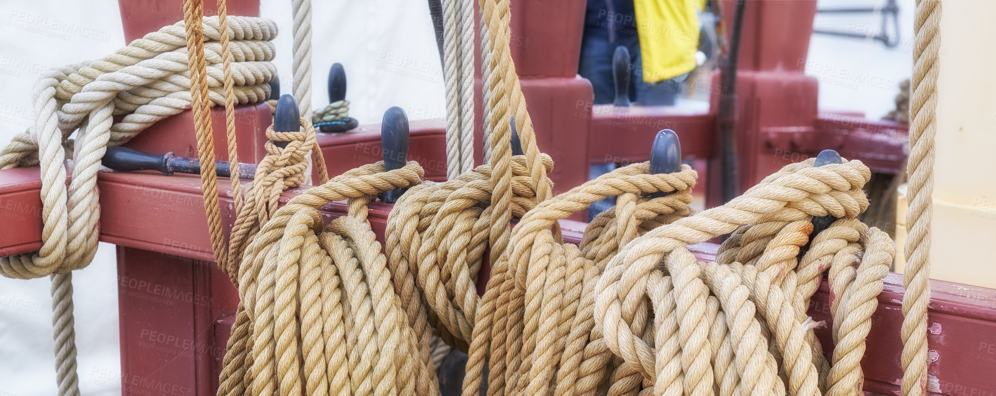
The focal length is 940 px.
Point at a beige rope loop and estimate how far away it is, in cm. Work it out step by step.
Pixel: (447, 250)
Endpoints: (421, 357), (481, 166)
Apparent size = sqrt((481 - 421)^2 + (357 - 166)^2) = 200 px
Actual size ≈ 33.0 cm
Distance = focal length * actual size / apparent size = 940 * 33.0 / 200 = 155.1 cm
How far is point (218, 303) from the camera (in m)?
1.971
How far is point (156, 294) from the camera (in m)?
2.007
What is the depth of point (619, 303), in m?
1.305
